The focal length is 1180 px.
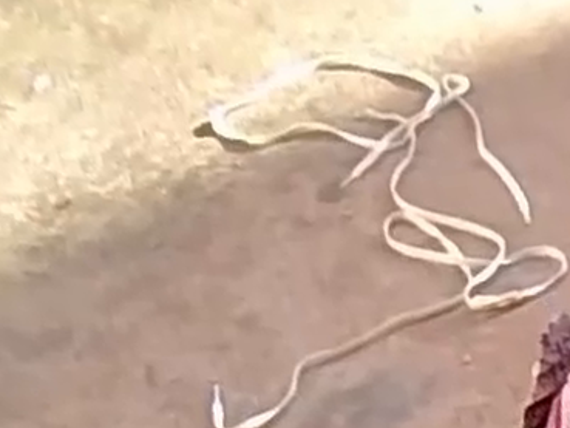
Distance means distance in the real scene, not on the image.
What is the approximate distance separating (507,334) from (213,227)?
330mm

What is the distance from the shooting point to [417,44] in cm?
148.2

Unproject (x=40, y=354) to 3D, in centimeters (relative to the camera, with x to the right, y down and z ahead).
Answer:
(-21.3, 12.3, 104.7)

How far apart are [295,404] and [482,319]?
0.616 feet

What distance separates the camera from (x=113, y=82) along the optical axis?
1.488m

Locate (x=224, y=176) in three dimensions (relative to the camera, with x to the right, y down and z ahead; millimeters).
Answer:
(-63, -39, 1257)

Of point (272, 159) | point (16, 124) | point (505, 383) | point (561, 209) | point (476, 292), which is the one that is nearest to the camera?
point (505, 383)

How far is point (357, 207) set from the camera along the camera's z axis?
46.83 inches

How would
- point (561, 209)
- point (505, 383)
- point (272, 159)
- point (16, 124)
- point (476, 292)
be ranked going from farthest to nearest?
1. point (16, 124)
2. point (272, 159)
3. point (561, 209)
4. point (476, 292)
5. point (505, 383)

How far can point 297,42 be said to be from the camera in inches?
62.26

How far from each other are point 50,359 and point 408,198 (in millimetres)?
381

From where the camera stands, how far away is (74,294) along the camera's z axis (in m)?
1.117

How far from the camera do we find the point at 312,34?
62.51 inches

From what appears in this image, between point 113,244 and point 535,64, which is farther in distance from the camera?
point 535,64

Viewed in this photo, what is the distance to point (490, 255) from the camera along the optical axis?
1080 millimetres

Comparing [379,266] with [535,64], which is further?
[535,64]

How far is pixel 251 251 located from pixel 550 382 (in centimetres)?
87.0

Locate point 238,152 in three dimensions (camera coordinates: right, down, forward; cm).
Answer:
(-5.0, -6.8, 130.3)

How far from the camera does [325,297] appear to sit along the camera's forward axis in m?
1.087

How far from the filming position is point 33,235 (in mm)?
1215

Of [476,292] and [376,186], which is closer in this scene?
[476,292]

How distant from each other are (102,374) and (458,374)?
302mm

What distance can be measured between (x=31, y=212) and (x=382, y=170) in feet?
1.214
